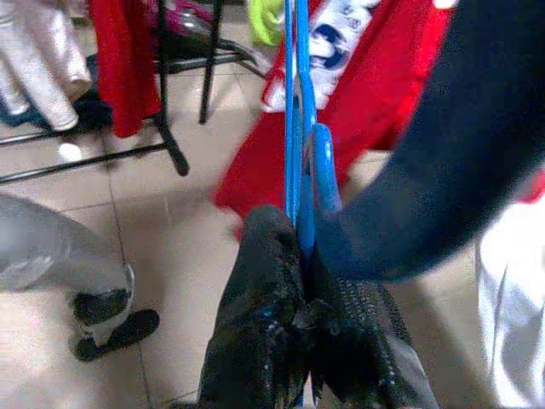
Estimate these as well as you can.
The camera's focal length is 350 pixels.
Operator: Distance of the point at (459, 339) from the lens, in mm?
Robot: 910 mm or so.
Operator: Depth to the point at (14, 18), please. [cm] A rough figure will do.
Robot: Its depth is about 56 cm.
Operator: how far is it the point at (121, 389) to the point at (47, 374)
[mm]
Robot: roughly 143 mm
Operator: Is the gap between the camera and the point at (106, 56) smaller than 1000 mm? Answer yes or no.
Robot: Yes.
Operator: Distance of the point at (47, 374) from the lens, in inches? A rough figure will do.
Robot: 26 in from the camera.
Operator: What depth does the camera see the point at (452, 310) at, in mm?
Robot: The depth is 963 mm.
